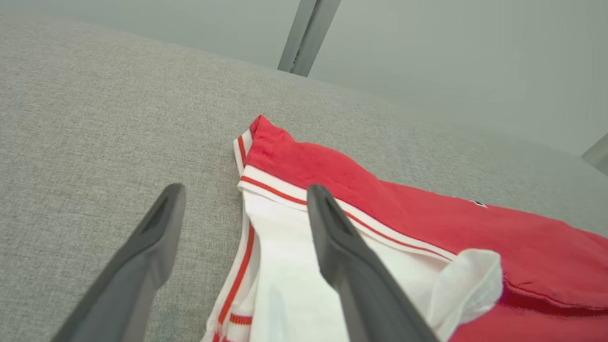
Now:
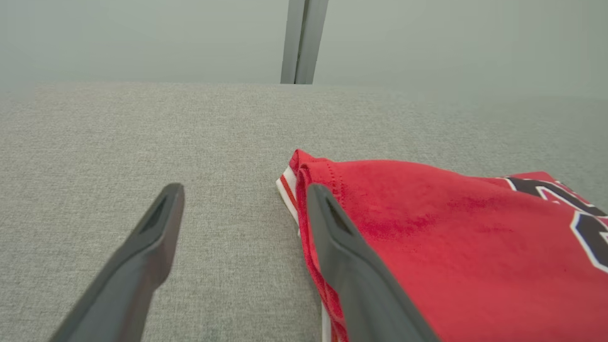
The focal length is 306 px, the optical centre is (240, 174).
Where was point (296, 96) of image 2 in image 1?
[302, 86]
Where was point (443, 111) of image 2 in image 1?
[432, 130]
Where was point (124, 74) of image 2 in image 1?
[121, 26]
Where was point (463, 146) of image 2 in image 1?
[447, 165]
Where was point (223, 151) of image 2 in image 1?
[234, 124]
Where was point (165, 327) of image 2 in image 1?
[172, 283]
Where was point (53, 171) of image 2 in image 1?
[55, 108]
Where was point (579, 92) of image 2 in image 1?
[535, 140]
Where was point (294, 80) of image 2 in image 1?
[292, 68]
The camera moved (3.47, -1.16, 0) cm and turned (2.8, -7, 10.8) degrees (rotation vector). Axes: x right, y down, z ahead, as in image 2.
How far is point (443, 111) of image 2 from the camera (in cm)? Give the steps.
Match in image 1: (432, 130)
Lens distortion: small
Without the rotation = (432, 130) rotated by (-2.8, 7, -10.8) degrees = (475, 100)
Parallax in x = 475 - 443 = 32 px
Pixels from centre = 475 - 240 = 235 px
Depth = (focal length * move right - pixels from centre * move ahead) / parallax = (306 * 3.47 - 235 * 0) / 32 = (1061.82 - 0) / 32 = 1061.82 / 32 = 33.2 cm
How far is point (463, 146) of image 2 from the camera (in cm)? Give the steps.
Match in image 1: (447, 165)
Lens distortion: small
Without the rotation = (447, 165) rotated by (-2.8, 7, -10.8) degrees = (501, 134)
Parallax in x = 501 - 463 = 38 px
Pixels from centre = 501 - 240 = 261 px
Depth = (focal length * move right - pixels from centre * move ahead) / parallax = (306 * 3.47 - 261 * 0) / 38 = (1061.82 - 0) / 38 = 1061.82 / 38 = 27.9 cm
